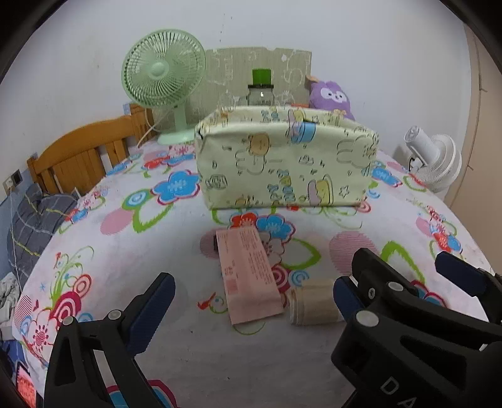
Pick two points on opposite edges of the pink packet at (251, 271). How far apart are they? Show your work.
True size ≈ 3.9 cm
Endpoints: (222, 278), (271, 267)
Size in the image = √((271 - 222)² + (278 - 267)²) = 50 px
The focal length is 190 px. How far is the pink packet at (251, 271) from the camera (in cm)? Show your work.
Depth = focal length · true size / size in the image = 190 · 3.9 / 50 = 14.8 cm
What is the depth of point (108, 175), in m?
0.339
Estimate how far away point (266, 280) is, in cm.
14.1
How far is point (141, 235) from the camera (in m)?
0.192
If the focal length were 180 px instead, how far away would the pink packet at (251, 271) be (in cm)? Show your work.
Depth = focal length · true size / size in the image = 180 · 3.9 / 50 = 14.0 cm
